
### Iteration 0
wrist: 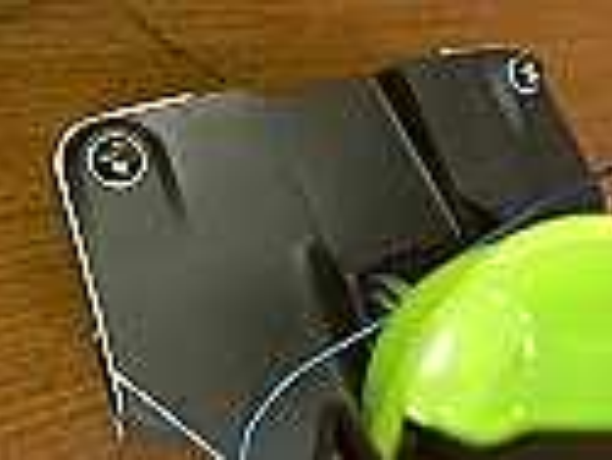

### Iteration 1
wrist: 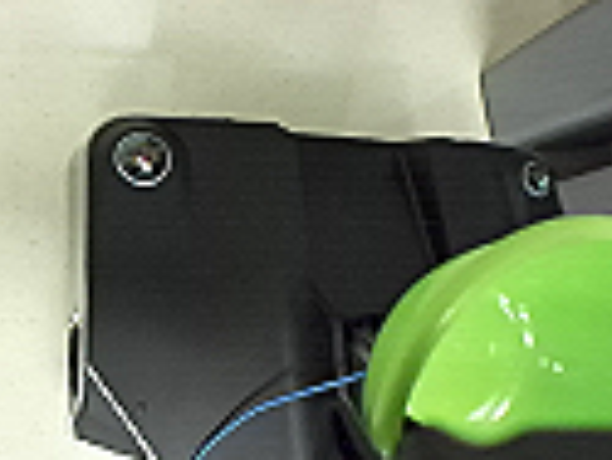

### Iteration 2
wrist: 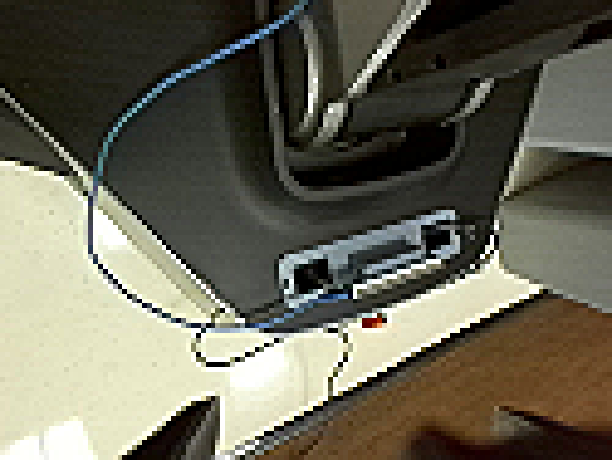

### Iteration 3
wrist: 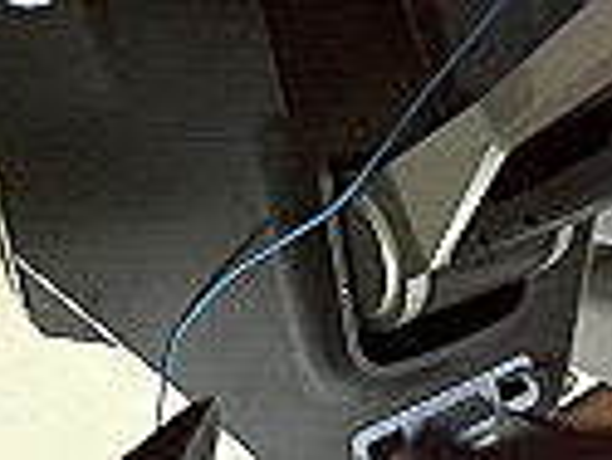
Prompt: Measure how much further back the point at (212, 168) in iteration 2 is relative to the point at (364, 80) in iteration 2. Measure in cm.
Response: 5.6 cm

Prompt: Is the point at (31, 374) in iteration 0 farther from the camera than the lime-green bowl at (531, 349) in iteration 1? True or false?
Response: True

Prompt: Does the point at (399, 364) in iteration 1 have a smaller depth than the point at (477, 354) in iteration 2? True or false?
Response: True

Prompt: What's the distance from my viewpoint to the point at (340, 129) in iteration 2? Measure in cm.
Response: 35.2 cm

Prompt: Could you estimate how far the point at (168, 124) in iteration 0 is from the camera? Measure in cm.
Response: 45.5 cm

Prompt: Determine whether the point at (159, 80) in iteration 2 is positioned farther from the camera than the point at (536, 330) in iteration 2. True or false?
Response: False

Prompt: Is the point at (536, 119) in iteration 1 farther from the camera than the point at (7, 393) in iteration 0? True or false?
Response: True

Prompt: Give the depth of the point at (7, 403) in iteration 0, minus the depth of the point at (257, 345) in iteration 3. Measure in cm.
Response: 25.9 cm

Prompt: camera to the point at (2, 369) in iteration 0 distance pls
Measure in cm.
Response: 57.6 cm

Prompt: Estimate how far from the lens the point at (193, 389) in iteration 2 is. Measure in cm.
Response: 79.0 cm

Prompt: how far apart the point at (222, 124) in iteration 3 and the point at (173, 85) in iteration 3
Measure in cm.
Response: 4.7 cm

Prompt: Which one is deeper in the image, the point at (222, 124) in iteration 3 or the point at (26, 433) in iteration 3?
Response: The point at (26, 433) in iteration 3

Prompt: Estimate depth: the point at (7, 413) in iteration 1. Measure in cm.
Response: 60.7 cm

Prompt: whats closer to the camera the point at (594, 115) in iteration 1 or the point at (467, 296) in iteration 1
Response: The point at (467, 296) in iteration 1

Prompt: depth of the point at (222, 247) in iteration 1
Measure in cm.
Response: 45.2 cm

